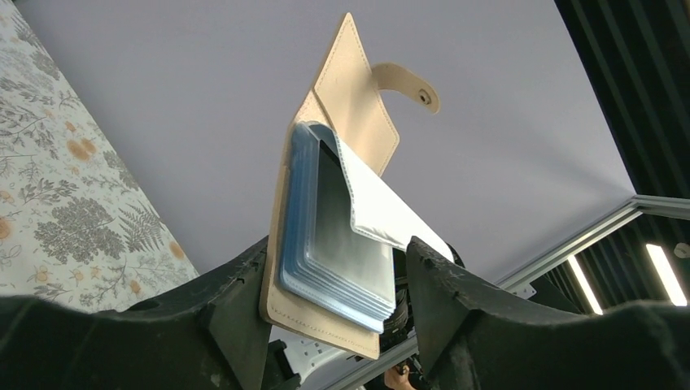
Q: Judging from the image, how far is pixel column 10, row 188 from pixel column 634, row 270?
Options: 558.4 in | 147.6 in | 287.1 in | 75.9 in
A: 147.6 in
Q: Distance of pixel column 634, row 270 from the lens?
Options: 58.1 in | 218.0 in | 112.5 in
A: 112.5 in
Q: How much depth separates pixel column 286, row 191 from pixel column 399, row 356?
Options: 13.1 in | 3.4 in | 25.5 in | 6.7 in
A: 25.5 in
Q: the depth at pixel column 589, row 283?
Options: 90.0 in | 140.4 in
A: 140.4 in
Q: Looking at this photo, is pixel column 10, row 188 or pixel column 416, row 23 farther from where the picture was taken?
Options: pixel column 416, row 23 | pixel column 10, row 188
A: pixel column 416, row 23
Q: Give me the range from the camera to pixel column 114, row 240.
Options: 8.0 in | 20.6 in | 12.9 in
A: 20.6 in
